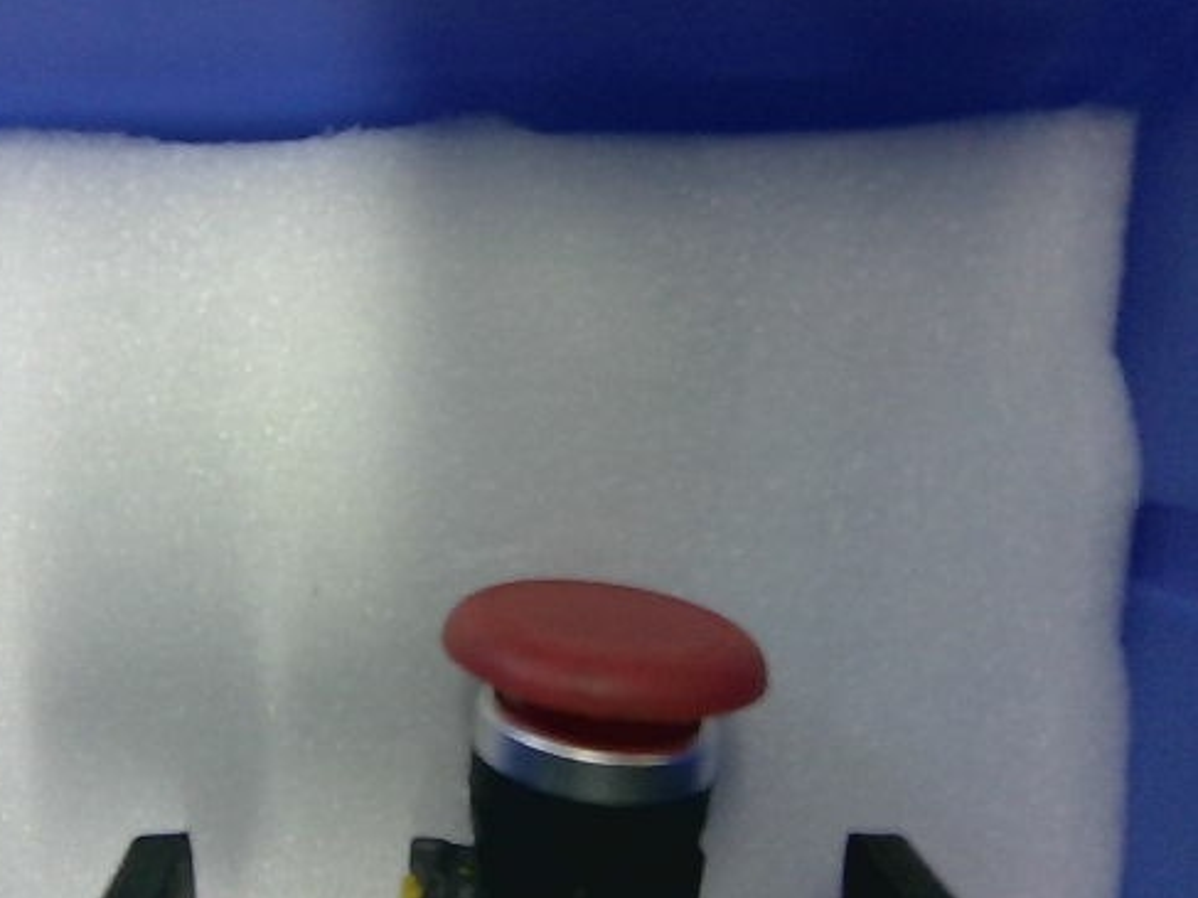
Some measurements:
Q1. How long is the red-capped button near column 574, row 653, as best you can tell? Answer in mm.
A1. It comes to about 36 millimetres.

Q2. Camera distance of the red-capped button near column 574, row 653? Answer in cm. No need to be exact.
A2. Looks like 13 centimetres.

